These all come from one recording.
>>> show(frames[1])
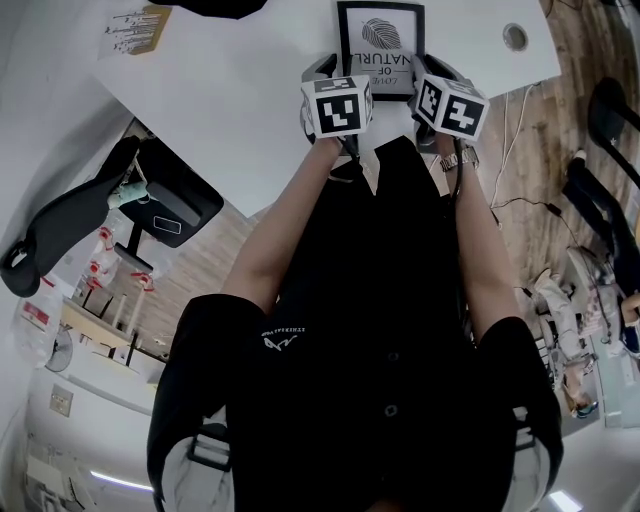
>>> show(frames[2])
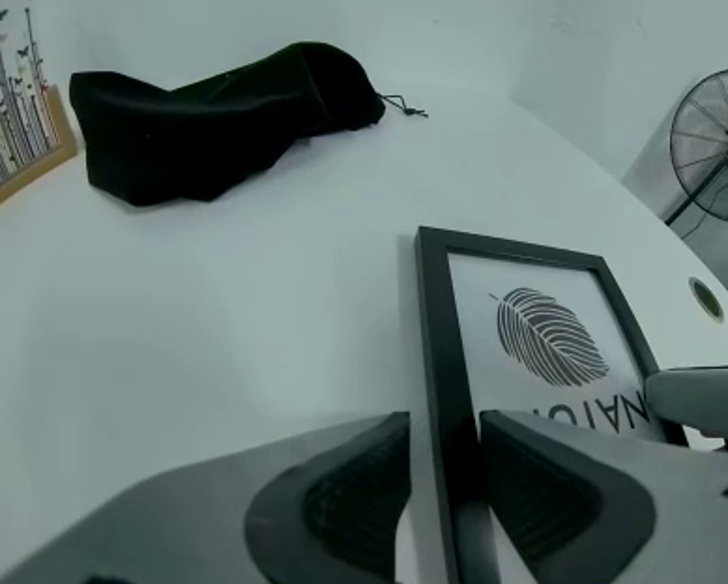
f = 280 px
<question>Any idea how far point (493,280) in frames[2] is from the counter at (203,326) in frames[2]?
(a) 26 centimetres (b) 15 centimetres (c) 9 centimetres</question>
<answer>(b) 15 centimetres</answer>
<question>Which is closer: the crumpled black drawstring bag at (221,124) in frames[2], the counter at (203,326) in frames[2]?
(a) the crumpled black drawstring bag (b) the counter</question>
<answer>(b) the counter</answer>
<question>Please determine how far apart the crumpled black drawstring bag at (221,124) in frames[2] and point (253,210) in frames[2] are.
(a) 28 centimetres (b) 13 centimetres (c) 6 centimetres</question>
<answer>(c) 6 centimetres</answer>
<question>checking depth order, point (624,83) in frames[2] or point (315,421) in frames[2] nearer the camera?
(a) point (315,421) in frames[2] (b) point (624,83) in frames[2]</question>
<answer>(a) point (315,421) in frames[2]</answer>
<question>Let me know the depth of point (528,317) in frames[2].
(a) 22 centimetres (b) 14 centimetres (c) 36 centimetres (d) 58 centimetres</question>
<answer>(b) 14 centimetres</answer>
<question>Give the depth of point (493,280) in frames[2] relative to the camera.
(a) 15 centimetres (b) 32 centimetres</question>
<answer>(a) 15 centimetres</answer>
